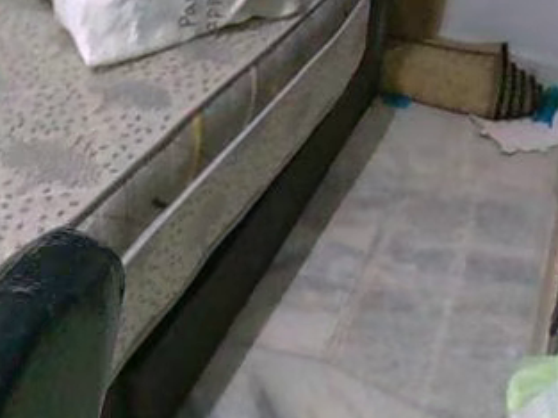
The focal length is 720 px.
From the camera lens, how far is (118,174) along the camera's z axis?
2.393ft

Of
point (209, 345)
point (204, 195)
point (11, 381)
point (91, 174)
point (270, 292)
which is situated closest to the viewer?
point (11, 381)

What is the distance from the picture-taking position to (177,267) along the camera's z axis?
0.840m

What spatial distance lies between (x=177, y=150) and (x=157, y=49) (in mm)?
184

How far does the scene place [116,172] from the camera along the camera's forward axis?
2.399 feet

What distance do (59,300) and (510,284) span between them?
1.203 m

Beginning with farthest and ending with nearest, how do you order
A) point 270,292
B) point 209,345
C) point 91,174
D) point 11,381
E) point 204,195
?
1. point 270,292
2. point 209,345
3. point 204,195
4. point 91,174
5. point 11,381

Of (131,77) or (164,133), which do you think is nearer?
(164,133)

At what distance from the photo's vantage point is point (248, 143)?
0.920 m

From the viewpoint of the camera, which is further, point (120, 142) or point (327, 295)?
point (327, 295)

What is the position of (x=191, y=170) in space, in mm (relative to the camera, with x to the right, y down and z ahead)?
(-96, -41, 818)

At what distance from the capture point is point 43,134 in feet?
2.530

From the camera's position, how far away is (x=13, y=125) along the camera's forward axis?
77.9 centimetres

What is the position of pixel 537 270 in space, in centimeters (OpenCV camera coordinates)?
(44.0, 10.6, 123.5)

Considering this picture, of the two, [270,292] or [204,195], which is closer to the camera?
[204,195]

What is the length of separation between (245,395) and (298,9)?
543mm

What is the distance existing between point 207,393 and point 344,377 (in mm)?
195

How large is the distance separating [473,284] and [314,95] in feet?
1.326

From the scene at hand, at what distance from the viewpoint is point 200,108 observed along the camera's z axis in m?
0.842

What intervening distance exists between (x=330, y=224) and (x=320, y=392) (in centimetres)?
35.9

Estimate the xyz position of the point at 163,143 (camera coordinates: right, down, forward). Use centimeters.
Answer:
(-12.2, -6.8, 78.4)

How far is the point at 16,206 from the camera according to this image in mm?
680

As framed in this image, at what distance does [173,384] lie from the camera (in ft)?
3.057
